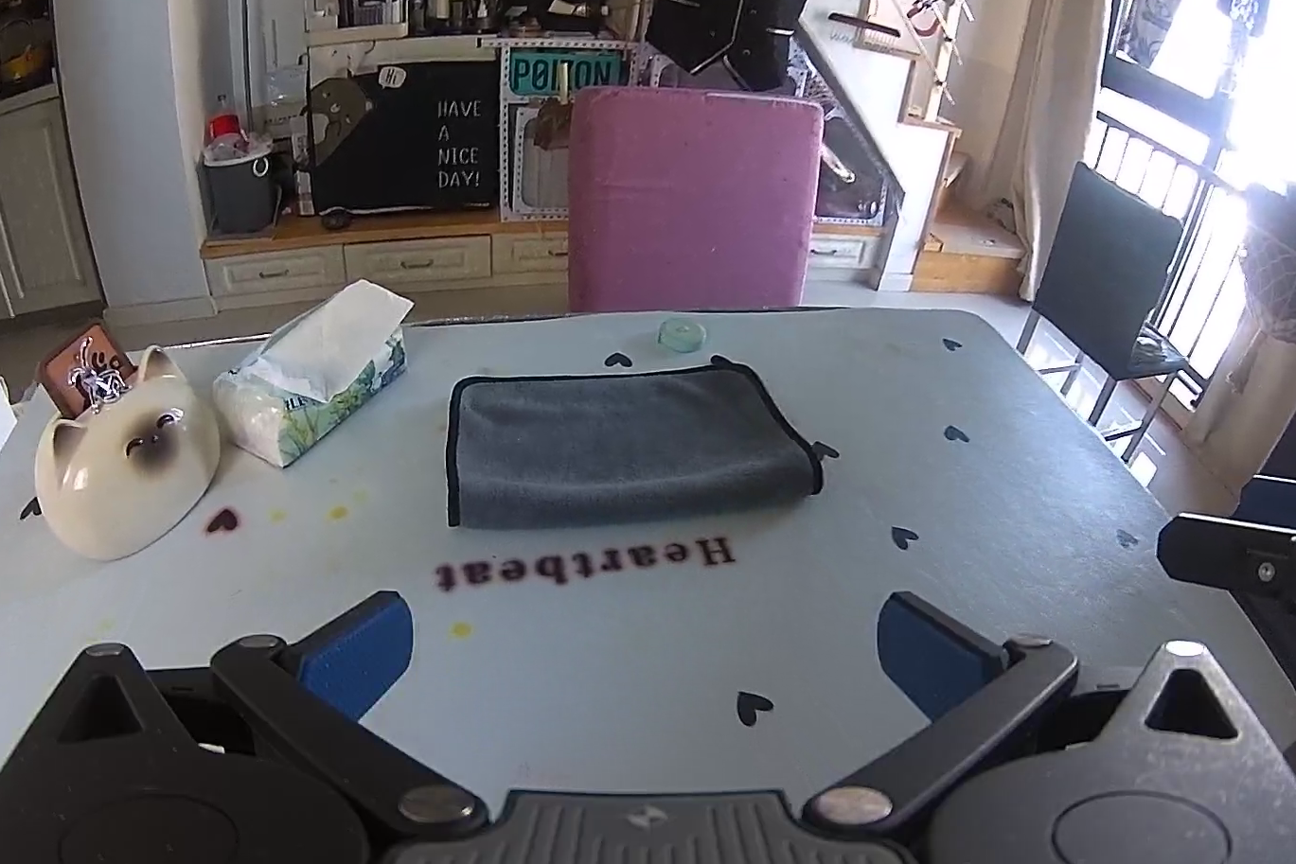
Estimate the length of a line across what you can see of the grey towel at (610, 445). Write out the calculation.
True size ~ 29.6 cm
Opposite edges: (445, 459), (795, 430)
Size in the image = sqrt((795 - 445)**2 + (459 - 430)**2) = 351 px
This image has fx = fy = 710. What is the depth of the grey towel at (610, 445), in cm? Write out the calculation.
Depth = focal length * true size / size in the image = 710 * 29.6 / 351 = 59.9 cm
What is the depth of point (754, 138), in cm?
191.0
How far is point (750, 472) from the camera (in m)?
0.556
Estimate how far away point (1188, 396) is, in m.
2.085
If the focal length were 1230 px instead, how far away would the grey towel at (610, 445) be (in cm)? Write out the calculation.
Depth = focal length * true size / size in the image = 1230 * 29.6 / 351 = 103.7 cm
